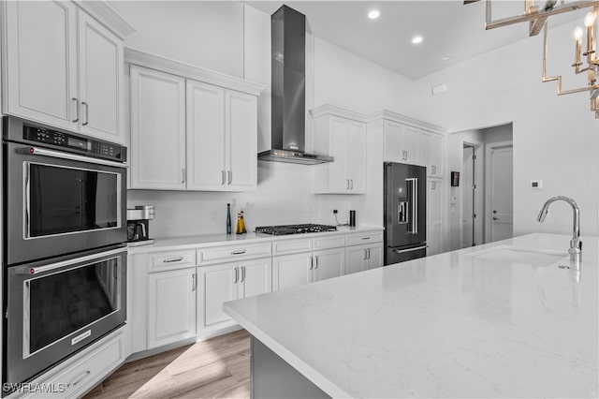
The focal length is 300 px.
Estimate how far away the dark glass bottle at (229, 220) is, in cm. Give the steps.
Endpoints: (228, 203), (229, 234)
Physical span ~ 33.1 cm
Span in pixels = sqrt((229 - 228)**2 + (234 - 203)**2) = 31 px
Depth = focal length * physical span / span in pixels = 300 * 33.1 / 31 = 320.3 cm
